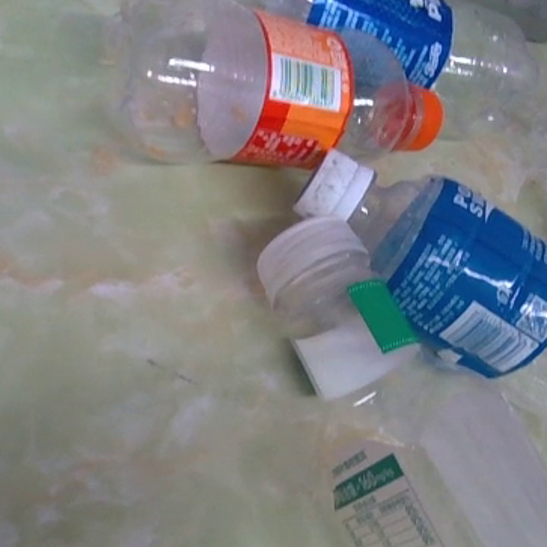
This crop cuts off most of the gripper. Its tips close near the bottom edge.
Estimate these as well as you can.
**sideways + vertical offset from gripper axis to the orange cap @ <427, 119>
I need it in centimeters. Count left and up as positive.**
(-7.5, 3.3)

